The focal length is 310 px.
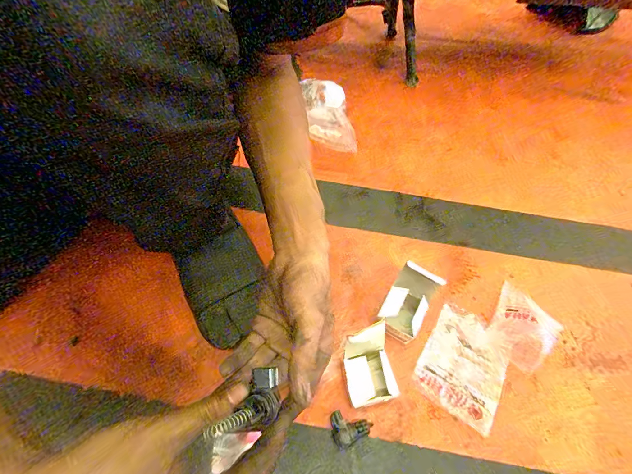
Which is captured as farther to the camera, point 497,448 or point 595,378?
point 595,378

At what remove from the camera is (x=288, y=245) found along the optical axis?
0.943 ft

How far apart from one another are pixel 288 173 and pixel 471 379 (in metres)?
0.36

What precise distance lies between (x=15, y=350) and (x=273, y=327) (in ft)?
0.82

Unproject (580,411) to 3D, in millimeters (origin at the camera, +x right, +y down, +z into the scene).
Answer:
(343, 226, 403)

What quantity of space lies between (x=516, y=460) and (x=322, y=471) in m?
0.23

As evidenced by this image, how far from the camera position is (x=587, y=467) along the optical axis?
0.37 m

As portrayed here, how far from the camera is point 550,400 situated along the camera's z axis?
1.330ft

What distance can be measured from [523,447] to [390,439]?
16.0cm

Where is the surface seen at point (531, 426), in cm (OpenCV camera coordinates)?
(26.8, 23.6, 38.8)

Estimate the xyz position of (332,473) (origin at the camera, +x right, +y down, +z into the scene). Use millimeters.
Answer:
(18, 269, 354)

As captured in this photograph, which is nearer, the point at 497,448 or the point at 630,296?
the point at 497,448

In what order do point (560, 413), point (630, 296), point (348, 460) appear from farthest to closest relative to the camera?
1. point (630, 296)
2. point (560, 413)
3. point (348, 460)

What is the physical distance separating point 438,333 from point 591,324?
23.5 cm

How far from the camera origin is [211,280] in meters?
0.42

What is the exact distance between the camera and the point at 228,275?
16.93 inches

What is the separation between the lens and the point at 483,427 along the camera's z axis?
384 millimetres

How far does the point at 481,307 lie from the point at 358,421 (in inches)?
9.67

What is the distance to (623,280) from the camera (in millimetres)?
509

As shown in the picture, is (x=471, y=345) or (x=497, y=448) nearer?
(x=497, y=448)

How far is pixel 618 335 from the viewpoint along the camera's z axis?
1.494ft

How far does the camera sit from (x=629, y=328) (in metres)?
0.46

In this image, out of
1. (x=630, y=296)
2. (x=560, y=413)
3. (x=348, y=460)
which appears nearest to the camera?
(x=348, y=460)
